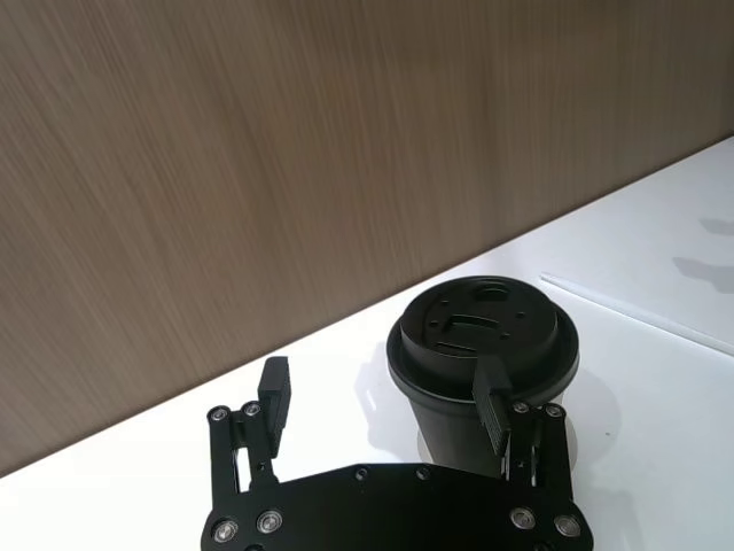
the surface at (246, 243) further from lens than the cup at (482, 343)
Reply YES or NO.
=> YES
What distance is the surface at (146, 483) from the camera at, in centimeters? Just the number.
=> 31.0
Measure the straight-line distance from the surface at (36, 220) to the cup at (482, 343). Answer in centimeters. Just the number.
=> 28.9
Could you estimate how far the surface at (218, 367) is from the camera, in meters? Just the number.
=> 0.392
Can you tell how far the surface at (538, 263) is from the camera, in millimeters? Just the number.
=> 430
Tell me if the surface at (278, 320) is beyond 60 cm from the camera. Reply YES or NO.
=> NO
